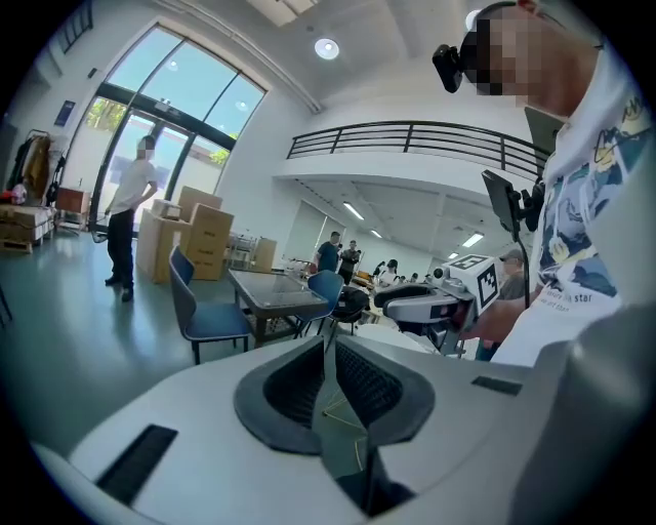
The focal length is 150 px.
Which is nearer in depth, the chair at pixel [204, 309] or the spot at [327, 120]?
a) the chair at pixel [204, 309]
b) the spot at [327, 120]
a) the chair at pixel [204, 309]
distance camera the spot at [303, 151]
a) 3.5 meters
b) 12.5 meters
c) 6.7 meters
a) 3.5 meters
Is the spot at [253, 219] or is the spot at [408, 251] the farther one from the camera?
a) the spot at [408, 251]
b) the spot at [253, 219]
a) the spot at [408, 251]
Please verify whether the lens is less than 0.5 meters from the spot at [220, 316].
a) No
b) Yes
a) No
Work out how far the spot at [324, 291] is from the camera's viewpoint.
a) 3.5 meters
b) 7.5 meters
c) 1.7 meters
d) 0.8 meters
c) 1.7 meters
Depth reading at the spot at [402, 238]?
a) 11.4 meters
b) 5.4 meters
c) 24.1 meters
b) 5.4 meters
